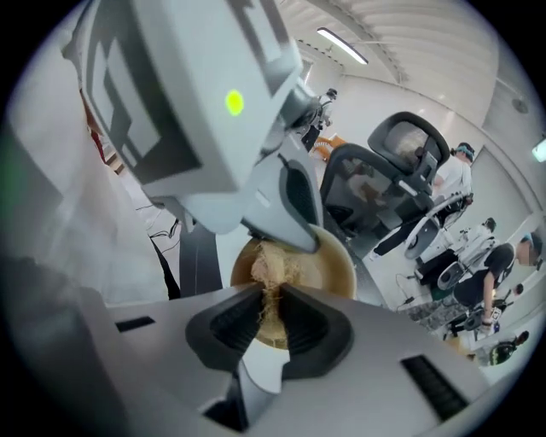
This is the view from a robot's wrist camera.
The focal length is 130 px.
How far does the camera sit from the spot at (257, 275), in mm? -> The depth is 101 millimeters.
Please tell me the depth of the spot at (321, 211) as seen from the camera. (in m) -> It's about 0.138 meters away.
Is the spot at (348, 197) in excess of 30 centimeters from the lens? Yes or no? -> yes
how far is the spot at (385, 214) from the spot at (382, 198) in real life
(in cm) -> 25.1 centimeters
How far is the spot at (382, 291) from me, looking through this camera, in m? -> I'd say 1.143 meters.
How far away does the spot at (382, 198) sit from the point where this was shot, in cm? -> Roughly 38.7 centimeters from the viewpoint.
